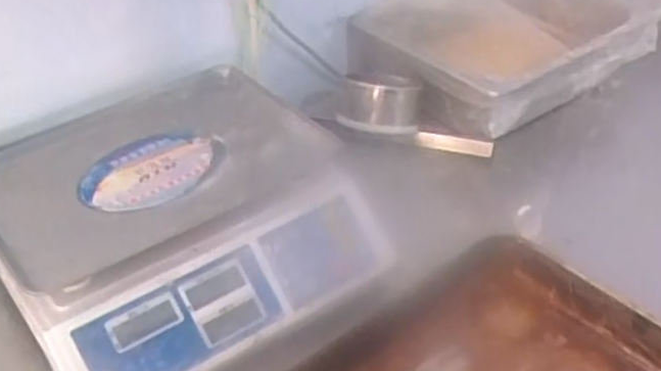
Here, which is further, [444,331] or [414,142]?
[414,142]

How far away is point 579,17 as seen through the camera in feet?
3.704

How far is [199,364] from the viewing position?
26.30 inches

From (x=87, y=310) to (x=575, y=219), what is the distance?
0.555m

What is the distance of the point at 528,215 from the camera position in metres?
0.881

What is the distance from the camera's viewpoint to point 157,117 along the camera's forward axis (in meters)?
0.874

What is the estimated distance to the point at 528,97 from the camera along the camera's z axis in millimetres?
960

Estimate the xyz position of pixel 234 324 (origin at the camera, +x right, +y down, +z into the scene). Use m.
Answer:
(-0.088, 0.128, 0.693)

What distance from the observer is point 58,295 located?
0.644m

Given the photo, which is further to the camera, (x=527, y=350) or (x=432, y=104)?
(x=432, y=104)

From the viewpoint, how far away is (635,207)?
36.26 inches

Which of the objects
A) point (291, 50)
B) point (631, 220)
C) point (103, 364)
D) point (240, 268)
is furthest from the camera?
point (291, 50)

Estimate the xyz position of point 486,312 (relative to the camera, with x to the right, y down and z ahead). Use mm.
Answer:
(155, 126, 754)

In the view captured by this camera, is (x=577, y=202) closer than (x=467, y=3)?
Yes

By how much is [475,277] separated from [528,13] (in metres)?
0.472

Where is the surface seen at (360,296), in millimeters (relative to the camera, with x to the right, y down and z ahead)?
(29, 110, 748)

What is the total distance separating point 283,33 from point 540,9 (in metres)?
0.378

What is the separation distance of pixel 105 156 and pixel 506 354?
45.1cm

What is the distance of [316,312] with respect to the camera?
0.730m

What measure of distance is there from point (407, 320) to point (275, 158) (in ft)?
0.695

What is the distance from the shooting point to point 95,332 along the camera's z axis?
640 millimetres

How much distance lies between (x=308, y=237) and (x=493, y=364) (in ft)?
0.701

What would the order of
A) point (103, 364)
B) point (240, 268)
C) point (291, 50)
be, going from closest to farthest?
point (103, 364), point (240, 268), point (291, 50)
